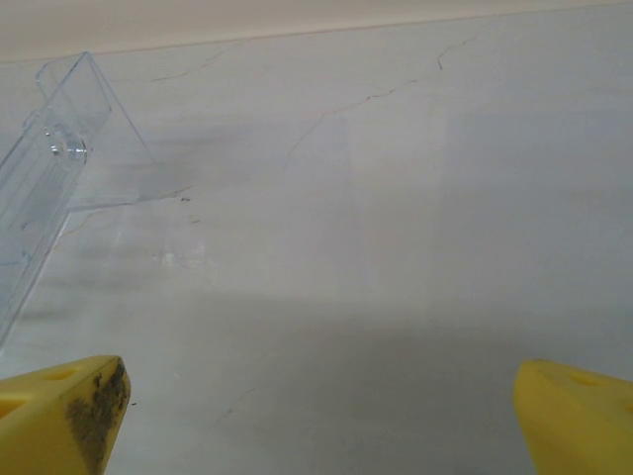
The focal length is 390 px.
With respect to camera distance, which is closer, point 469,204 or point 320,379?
point 320,379

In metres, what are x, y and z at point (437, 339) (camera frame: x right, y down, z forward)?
(0.053, 0.044, 0.167)

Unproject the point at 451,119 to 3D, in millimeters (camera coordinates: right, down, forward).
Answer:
(92, -80, 261)

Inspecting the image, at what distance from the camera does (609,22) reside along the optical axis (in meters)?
0.304

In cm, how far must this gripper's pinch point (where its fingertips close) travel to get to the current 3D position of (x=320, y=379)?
7.6

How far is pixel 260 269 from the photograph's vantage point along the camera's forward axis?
207 millimetres

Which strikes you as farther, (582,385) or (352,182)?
(352,182)

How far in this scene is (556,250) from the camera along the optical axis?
0.185 meters

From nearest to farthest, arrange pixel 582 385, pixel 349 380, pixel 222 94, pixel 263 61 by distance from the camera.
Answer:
pixel 582 385
pixel 349 380
pixel 222 94
pixel 263 61

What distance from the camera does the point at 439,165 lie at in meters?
0.235

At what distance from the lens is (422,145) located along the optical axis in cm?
24.8

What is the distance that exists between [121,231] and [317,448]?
179mm

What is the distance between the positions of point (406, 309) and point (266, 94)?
0.224 m

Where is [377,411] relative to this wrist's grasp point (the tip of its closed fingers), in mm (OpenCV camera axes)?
(23, 35, 59)

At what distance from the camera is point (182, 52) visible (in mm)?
408

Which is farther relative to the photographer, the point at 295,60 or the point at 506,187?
the point at 295,60

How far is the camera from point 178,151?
29.0 centimetres

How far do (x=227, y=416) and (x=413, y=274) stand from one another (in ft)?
0.346

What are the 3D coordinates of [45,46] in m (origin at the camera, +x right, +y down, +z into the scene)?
(-0.334, -0.237, 0.477)

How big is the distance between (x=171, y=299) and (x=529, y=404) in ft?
0.562

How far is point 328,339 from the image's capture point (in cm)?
17.5

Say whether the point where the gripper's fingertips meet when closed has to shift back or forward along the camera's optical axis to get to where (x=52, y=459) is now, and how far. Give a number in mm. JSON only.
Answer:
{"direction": "back", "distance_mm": 24}

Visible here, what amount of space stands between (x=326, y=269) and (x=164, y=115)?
8.74 inches

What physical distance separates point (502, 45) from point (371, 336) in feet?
0.898

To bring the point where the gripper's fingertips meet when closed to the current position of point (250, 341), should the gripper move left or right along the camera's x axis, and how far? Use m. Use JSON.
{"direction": "left", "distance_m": 0.031}

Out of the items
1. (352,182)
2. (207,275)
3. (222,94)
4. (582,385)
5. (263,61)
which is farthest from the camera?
(263,61)

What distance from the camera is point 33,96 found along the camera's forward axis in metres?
0.400
